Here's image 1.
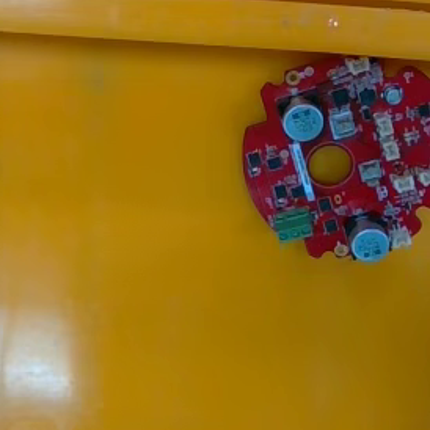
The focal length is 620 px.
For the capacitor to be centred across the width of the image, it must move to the left.
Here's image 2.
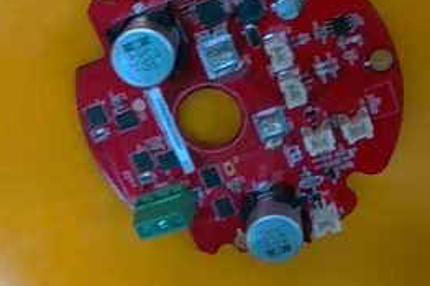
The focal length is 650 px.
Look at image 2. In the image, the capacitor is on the left.
